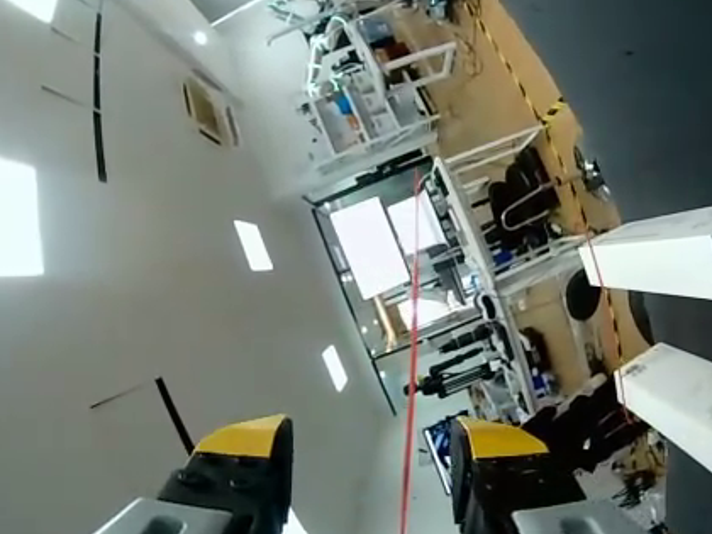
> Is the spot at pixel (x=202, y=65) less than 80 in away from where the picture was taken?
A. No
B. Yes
A
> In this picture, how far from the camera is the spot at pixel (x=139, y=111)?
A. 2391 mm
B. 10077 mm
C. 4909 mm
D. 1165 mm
A
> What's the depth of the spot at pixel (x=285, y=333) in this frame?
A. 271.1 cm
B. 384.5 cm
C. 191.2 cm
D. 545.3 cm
B
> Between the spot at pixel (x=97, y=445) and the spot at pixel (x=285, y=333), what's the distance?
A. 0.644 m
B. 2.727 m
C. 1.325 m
B
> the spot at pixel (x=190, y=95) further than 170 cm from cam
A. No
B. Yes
B
